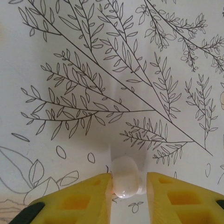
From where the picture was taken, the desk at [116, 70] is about 9 centimeters away.
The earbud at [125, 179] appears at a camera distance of 9 centimeters.
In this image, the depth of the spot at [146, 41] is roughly 10 centimeters.
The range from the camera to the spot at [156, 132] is 11 centimeters.
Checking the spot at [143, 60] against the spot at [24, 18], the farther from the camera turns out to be the spot at [143, 60].
